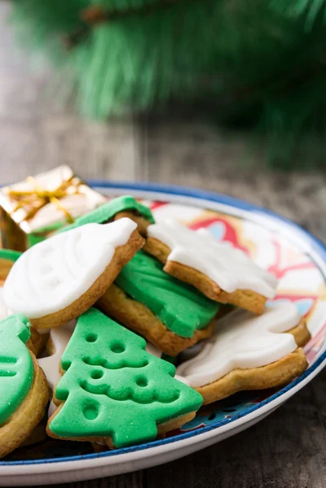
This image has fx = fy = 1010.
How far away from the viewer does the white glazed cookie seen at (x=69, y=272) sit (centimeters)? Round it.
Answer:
Approximately 43 centimetres
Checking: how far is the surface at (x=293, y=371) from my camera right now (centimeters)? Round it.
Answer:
Approximately 41 centimetres
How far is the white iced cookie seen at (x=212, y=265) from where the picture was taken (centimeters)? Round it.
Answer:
Approximately 44 centimetres
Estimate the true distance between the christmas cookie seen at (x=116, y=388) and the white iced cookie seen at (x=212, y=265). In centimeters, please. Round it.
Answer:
Approximately 9 centimetres
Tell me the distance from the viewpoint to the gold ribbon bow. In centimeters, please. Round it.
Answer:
Approximately 49 centimetres
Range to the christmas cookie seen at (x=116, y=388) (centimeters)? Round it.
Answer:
Approximately 38 centimetres
